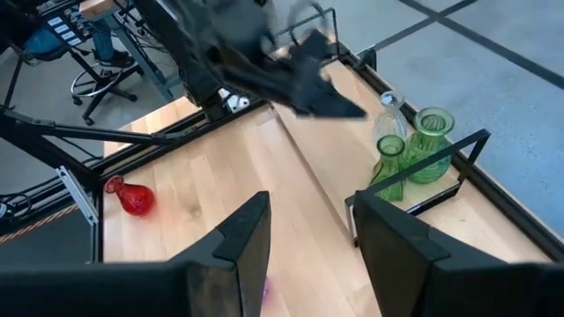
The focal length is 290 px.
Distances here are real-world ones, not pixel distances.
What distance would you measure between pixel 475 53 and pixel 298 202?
6.231 ft

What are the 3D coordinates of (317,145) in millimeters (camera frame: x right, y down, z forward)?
(76, -22, 581)

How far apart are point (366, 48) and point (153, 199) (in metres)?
1.98

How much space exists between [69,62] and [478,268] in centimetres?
397.4

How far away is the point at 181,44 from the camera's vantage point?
22.19 inches

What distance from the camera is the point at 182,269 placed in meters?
0.04

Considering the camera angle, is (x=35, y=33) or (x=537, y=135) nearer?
(x=537, y=135)

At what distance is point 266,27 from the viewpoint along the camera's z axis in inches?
12.84

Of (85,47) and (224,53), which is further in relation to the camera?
(85,47)

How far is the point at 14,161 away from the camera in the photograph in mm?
2313

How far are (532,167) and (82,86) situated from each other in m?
3.38

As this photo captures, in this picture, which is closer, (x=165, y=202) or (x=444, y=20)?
(x=165, y=202)

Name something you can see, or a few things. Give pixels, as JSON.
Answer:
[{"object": "clear vase", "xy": [392, 108]}]

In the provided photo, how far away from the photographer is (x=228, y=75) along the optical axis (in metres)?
0.38

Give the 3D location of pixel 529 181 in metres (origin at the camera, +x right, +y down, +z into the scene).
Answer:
(1.130, 0.116, 1.280)

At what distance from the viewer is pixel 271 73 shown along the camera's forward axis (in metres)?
0.37

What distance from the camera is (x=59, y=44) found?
1865mm

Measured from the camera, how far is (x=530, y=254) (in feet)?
1.38
